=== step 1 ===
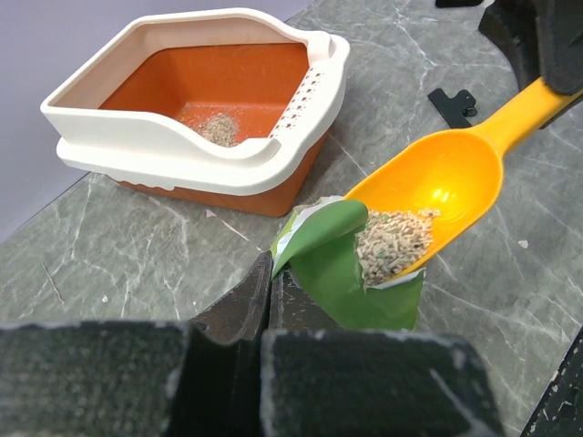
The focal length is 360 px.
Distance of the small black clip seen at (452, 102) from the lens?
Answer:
Roughly 19.6 inches.
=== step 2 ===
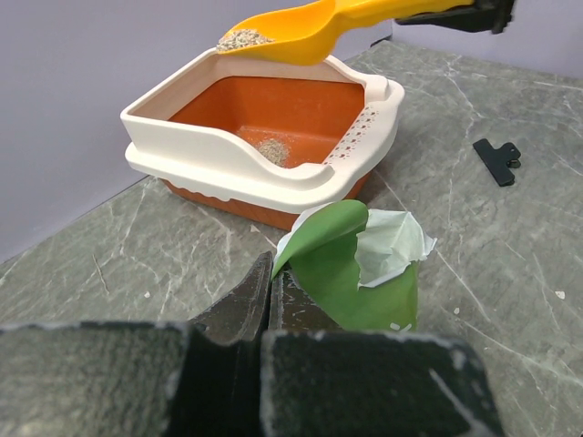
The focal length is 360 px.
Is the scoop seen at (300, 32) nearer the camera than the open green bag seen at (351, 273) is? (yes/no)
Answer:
No.
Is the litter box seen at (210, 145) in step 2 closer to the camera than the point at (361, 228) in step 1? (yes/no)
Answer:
No.
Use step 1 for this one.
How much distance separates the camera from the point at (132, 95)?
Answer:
Roughly 23.4 inches.
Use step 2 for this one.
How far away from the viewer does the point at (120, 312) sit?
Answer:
Roughly 19.3 inches.
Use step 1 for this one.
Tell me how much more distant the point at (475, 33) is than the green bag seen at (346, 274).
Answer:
Roughly 16.7 inches.
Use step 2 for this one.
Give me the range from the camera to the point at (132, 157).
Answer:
Roughly 21.4 inches.
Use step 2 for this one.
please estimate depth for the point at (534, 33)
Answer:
Roughly 26.1 inches.
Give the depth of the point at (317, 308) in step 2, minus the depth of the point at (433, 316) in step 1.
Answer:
-10.2 inches.
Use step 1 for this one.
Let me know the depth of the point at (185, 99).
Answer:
Roughly 26.6 inches.
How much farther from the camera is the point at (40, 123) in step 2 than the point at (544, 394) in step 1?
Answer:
11.1 inches.
